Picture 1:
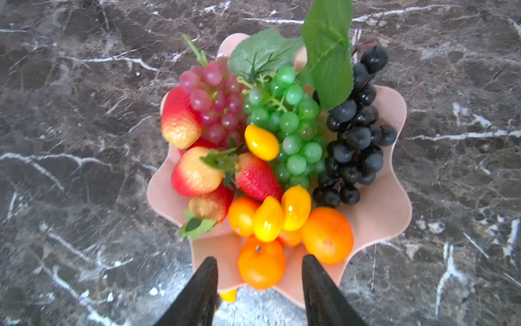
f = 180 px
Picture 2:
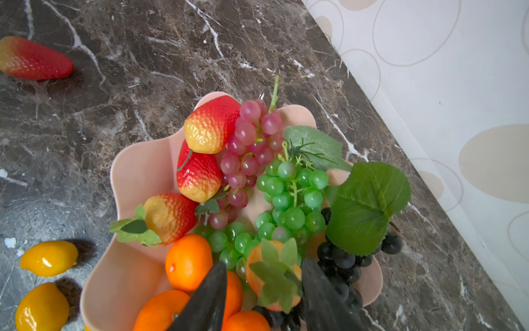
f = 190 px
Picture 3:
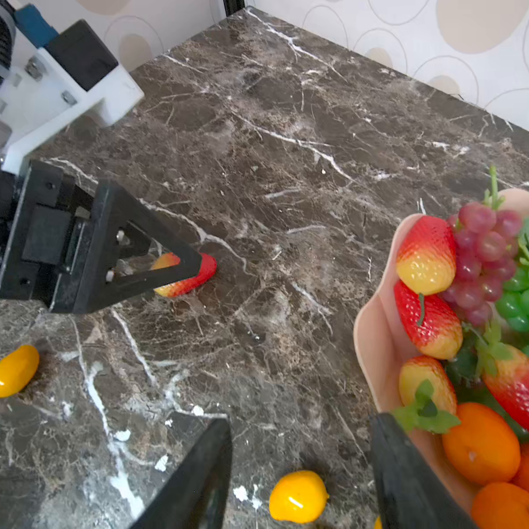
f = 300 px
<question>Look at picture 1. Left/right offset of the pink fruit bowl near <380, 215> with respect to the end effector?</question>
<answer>Probably 4.3 in to the right.</answer>
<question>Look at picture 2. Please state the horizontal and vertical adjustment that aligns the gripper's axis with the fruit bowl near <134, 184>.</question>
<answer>It needs 4.2 in to the left and 0.1 in up.</answer>
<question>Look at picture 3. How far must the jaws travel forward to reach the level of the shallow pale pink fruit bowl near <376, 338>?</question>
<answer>Estimated 3.8 in.</answer>
